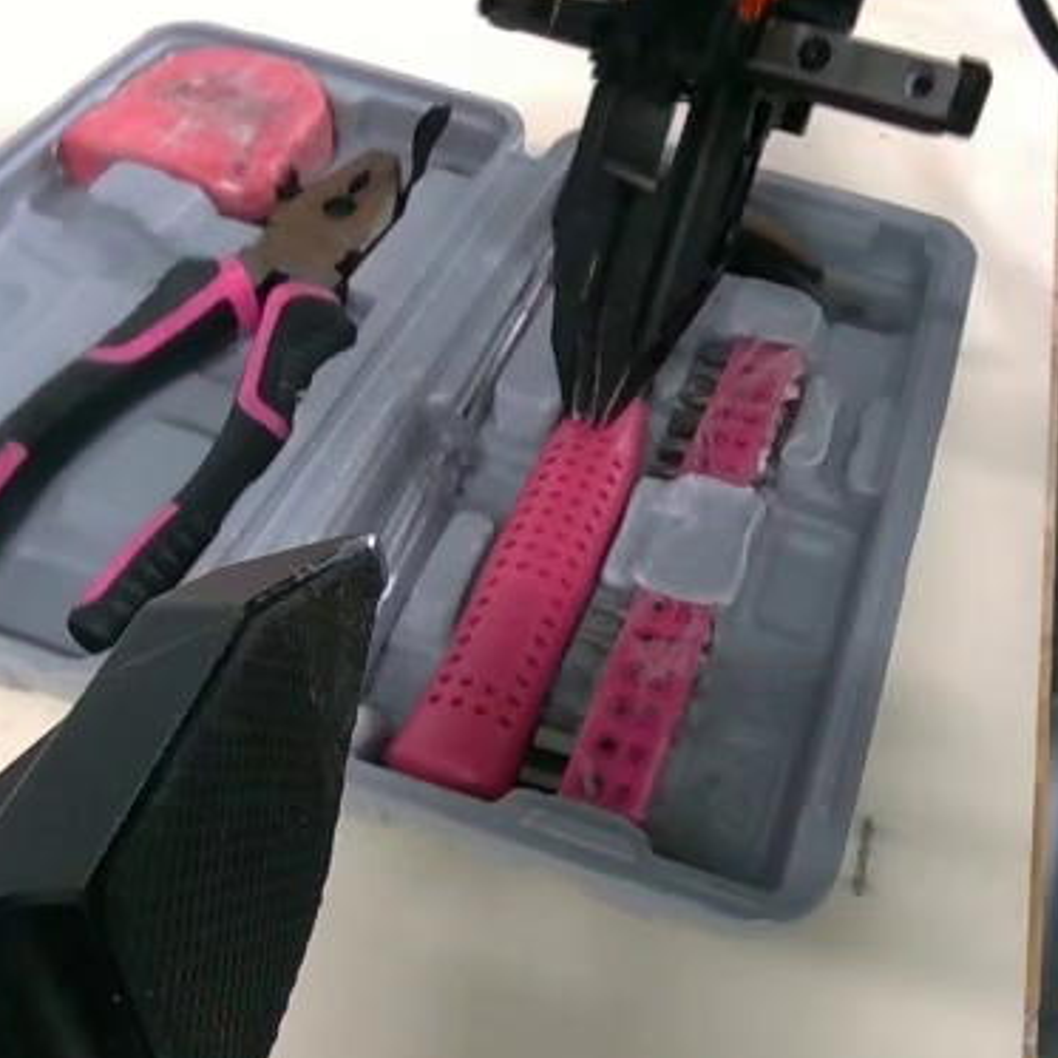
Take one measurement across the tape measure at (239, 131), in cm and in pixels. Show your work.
Actual span ≈ 6.2 cm
Endpoints: (103, 101), (332, 153)
Span in the image = √((332 − 103)² + (153 − 101)²) = 235 px
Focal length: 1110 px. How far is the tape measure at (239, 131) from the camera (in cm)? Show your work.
Depth = focal length × actual span ÷ span in the image = 1110 × 6.2 ÷ 235 = 29.3 cm
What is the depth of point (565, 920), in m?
0.19
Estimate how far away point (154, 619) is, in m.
0.07
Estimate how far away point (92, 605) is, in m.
0.20
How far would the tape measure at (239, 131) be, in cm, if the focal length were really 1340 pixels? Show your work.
Depth = focal length × actual span ÷ span in the image = 1340 × 6.2 ÷ 235 = 35.4 cm
